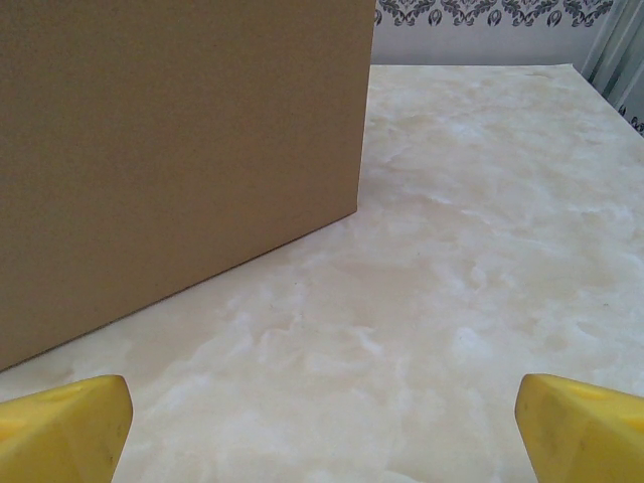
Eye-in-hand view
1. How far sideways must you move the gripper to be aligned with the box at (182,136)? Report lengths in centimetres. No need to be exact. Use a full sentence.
Measured left/right from the fingertips, the box sits 6 centimetres left.
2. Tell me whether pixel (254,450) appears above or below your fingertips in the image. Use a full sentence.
In the image, pixel (254,450) is below the fingertips.
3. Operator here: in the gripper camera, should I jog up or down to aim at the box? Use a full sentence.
In the wrist camera image, pointing straight at the box requires the gripper to move up.
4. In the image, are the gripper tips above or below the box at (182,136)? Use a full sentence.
The gripper tips appear below the box at (182,136) in the image.
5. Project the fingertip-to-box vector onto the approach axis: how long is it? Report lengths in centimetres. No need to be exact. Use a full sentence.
In the gripper's forward direction, the gap from the tips to the box measures 9 centimetres.
